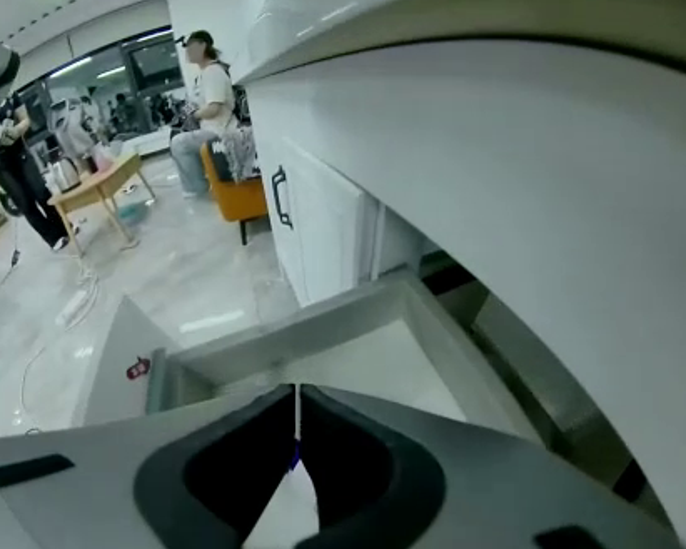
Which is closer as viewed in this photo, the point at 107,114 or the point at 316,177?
the point at 316,177

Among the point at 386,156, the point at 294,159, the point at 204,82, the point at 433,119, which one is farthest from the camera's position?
the point at 204,82

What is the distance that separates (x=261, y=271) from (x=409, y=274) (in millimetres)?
972

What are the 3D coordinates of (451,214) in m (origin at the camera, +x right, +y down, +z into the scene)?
(0.050, -0.027, 0.111)

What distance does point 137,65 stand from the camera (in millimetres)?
2343

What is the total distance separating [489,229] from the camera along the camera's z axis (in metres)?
0.094

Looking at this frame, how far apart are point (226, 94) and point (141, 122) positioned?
10.184ft

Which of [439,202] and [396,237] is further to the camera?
[396,237]

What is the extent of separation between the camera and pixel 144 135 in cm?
301.1

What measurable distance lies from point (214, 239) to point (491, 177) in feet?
4.837

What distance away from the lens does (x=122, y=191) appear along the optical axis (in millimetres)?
2022

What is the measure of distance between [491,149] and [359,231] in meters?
0.140

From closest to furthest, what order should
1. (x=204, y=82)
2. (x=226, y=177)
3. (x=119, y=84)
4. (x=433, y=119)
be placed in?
(x=433, y=119), (x=226, y=177), (x=204, y=82), (x=119, y=84)

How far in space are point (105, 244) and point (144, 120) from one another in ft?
10.512

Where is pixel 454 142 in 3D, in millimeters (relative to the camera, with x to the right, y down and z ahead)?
(47, -53, 93)

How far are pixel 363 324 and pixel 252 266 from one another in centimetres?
100.3

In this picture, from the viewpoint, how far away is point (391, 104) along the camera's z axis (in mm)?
117

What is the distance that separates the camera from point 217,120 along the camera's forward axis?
1.539 m

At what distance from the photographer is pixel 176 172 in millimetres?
2350

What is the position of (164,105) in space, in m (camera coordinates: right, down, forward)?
(-2.764, -2.717, 2.912)

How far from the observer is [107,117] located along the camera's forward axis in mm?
2626

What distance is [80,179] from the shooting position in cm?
117.0

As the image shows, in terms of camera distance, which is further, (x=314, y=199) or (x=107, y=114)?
(x=107, y=114)
